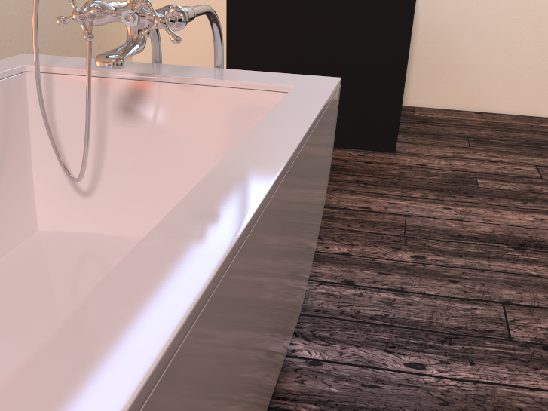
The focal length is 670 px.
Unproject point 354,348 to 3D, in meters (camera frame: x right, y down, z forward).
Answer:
(0.21, 0.37, 1.70)

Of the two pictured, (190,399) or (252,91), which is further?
(252,91)

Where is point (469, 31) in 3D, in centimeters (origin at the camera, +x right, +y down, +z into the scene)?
(119, -106, 409)

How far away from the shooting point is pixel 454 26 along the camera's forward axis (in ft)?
13.5

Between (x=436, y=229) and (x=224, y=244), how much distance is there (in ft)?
6.11

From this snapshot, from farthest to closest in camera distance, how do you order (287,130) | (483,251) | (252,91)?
(483,251), (252,91), (287,130)

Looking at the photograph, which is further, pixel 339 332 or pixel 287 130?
pixel 339 332

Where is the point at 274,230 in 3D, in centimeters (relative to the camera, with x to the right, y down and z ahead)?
(0, 3, 93)

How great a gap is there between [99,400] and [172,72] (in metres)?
1.20

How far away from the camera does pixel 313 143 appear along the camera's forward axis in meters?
1.22

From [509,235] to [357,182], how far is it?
2.39 feet

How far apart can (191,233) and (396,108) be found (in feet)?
8.75

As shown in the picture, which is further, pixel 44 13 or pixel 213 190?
pixel 44 13

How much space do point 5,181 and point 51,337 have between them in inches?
43.0

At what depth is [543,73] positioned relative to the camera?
13.4ft

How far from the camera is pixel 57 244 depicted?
5.04ft

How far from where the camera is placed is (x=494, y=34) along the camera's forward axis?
4066 mm

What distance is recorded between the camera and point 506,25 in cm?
403

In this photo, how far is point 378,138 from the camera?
3.32 m

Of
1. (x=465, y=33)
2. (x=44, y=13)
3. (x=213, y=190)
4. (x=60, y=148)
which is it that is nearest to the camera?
(x=213, y=190)

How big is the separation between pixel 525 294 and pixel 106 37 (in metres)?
3.13

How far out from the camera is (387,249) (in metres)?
2.26

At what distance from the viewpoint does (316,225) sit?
1.52m
